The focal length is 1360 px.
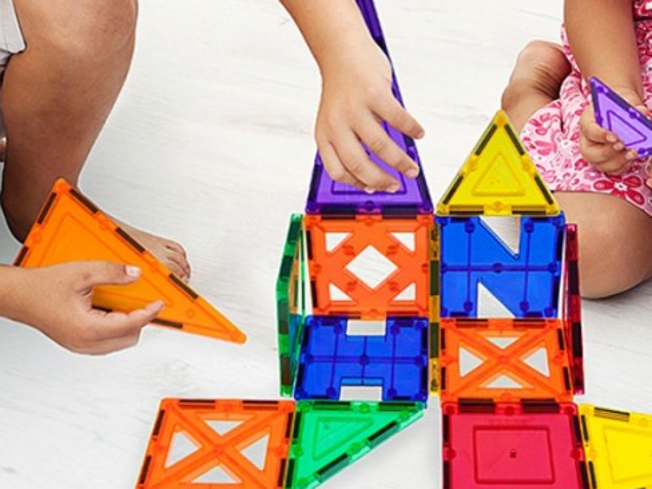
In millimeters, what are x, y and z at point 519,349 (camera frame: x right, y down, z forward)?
(160, 88, 1124)

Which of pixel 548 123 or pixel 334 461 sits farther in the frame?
pixel 548 123

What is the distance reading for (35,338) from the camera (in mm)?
1219

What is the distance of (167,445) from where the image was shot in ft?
3.57

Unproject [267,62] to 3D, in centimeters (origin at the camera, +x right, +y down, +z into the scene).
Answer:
(-6, -20, 152)

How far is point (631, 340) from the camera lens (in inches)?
46.0

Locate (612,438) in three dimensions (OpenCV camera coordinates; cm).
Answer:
(22, 15, 105)

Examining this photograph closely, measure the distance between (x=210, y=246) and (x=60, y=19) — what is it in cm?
26

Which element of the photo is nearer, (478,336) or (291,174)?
(478,336)

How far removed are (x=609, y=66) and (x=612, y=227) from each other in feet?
0.50

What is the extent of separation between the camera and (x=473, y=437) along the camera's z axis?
106 centimetres

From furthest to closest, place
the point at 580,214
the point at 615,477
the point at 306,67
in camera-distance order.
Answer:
the point at 306,67 > the point at 580,214 > the point at 615,477

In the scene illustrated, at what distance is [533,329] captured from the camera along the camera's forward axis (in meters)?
1.14

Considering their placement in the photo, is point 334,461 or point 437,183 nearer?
point 334,461

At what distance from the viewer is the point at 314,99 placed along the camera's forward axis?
146cm

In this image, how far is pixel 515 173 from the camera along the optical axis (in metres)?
1.07

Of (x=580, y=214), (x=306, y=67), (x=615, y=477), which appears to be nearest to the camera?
(x=615, y=477)

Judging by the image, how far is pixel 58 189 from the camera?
108cm

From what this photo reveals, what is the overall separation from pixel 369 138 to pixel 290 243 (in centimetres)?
12

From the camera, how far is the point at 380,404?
1106 mm

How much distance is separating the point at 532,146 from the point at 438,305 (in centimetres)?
26

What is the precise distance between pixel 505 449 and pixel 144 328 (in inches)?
13.7

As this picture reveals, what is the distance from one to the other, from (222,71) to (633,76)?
1.62 ft
